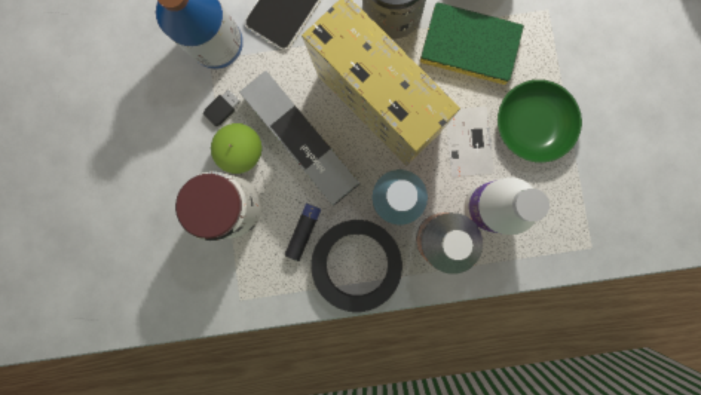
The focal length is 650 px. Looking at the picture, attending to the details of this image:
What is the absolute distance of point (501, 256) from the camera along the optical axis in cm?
81.3

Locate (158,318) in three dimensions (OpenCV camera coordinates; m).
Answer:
(-0.240, 0.149, 0.827)

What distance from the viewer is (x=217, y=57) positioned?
30.72 inches

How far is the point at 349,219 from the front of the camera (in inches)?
32.33

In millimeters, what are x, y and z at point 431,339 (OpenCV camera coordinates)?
(174, 302, 1422)

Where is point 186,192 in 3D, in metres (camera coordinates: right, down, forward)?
(-0.176, -0.007, 0.701)

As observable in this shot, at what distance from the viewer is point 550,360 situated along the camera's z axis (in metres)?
1.412

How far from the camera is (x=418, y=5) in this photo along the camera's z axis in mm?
713

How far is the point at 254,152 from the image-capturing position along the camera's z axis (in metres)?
0.782

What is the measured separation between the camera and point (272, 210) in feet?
2.706

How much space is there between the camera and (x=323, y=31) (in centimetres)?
63.5

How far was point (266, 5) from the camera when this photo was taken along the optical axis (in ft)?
2.700
